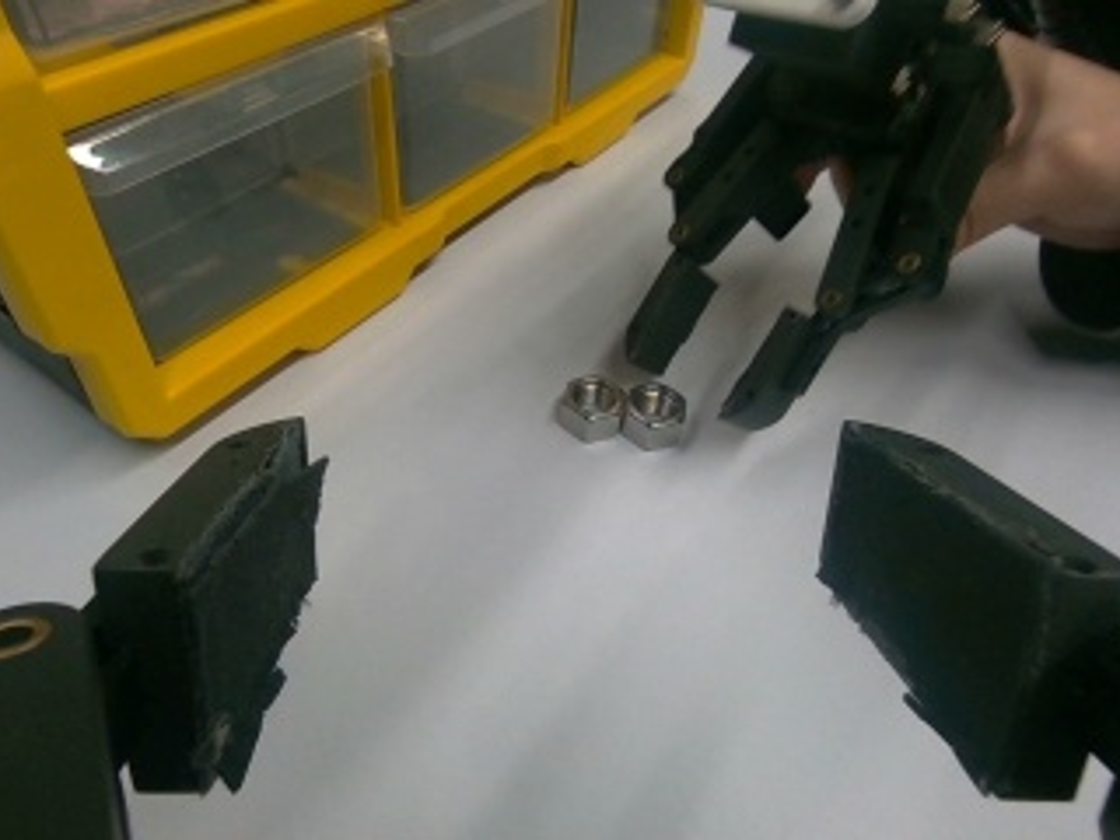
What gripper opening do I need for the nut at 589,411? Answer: The nut at 589,411: about 0.9 in.
